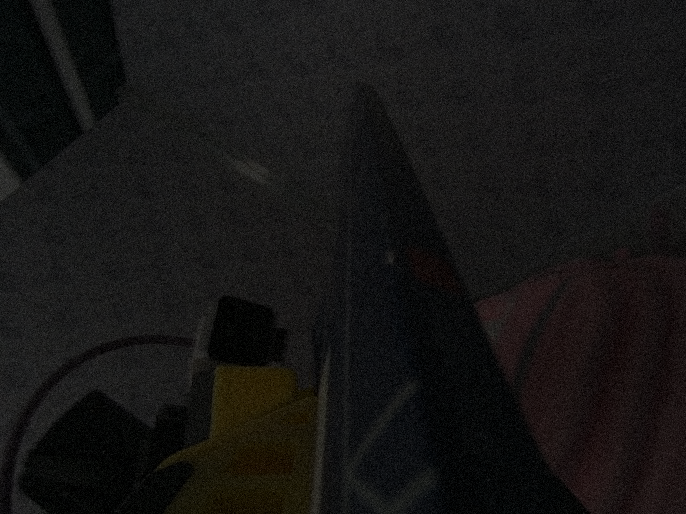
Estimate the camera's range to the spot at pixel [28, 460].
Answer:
about 0.237 m
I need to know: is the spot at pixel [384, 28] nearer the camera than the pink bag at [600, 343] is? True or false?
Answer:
false
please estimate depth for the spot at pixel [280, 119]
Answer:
about 0.823 m
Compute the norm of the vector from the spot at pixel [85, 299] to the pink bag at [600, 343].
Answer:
about 0.808 m
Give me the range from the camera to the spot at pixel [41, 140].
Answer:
about 2.498 m
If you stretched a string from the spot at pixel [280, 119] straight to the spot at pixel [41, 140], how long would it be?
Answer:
about 2.426 m
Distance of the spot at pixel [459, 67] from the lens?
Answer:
about 0.584 m
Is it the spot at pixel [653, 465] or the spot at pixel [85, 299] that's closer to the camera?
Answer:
the spot at pixel [653, 465]
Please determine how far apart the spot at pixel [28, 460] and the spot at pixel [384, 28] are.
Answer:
about 0.612 m
